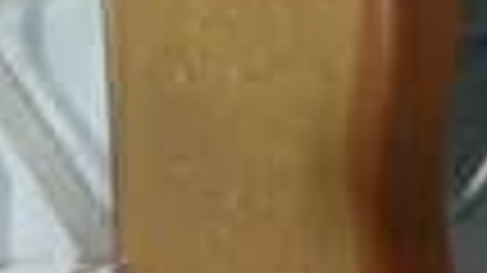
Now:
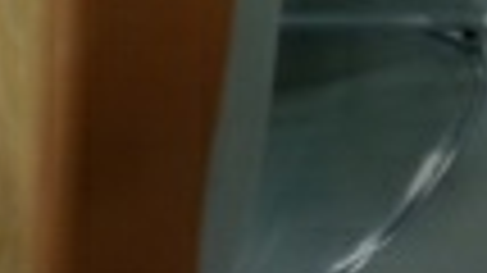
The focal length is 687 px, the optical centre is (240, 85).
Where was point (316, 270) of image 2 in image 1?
hidden
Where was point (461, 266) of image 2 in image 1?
out of view
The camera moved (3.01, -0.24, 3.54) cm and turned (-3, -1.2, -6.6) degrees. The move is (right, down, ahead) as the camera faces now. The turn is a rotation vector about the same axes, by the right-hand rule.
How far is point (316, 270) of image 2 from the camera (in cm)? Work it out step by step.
In image 1: hidden, so can't triangulate
Depth: about 18.4 cm
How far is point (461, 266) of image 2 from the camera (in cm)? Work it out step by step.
In image 1: out of view, so can't triangulate
Depth: about 15.6 cm
